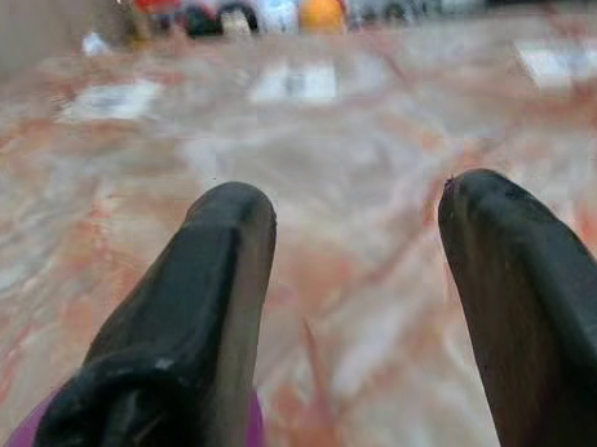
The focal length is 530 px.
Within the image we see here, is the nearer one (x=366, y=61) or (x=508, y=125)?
(x=508, y=125)

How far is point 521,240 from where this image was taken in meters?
0.067

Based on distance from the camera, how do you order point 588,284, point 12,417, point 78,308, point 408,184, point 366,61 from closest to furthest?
1. point 588,284
2. point 12,417
3. point 78,308
4. point 408,184
5. point 366,61

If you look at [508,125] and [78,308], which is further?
[508,125]

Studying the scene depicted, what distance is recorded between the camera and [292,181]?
1.295ft

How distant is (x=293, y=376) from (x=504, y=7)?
1033 millimetres

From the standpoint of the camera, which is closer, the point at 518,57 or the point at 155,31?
the point at 518,57

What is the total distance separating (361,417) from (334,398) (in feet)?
0.053

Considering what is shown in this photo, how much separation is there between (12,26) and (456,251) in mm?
1002

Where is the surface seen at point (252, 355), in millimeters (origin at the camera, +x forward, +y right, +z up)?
(81, -7, -21)

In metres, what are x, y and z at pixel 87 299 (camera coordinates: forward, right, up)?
(0.321, -0.126, -0.046)

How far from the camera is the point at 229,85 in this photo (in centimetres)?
59.7

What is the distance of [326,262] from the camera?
12.15 inches

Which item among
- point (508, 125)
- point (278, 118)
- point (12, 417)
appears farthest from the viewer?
point (278, 118)

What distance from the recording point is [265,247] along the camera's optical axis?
9.5 centimetres

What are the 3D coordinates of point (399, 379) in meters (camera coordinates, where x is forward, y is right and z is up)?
(0.233, 0.046, -0.071)

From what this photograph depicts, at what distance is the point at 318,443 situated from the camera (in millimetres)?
216

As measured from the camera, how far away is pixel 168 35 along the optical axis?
1159 millimetres

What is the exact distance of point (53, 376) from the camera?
27.3 centimetres

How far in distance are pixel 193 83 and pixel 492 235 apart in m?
0.593

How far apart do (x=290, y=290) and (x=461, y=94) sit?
0.296 m

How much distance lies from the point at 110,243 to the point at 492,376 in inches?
12.85

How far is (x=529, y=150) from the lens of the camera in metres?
0.381
